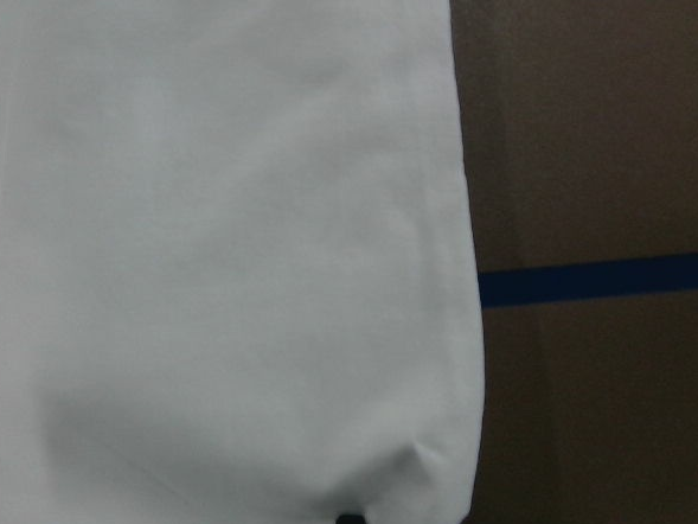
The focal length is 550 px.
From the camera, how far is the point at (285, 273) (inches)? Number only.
6.0
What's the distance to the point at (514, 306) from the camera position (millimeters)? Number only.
153
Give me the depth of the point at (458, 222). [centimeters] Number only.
15.1
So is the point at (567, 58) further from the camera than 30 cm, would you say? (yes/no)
No.
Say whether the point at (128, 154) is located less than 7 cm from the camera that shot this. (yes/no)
No.
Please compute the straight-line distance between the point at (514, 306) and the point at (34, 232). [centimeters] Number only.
14.0
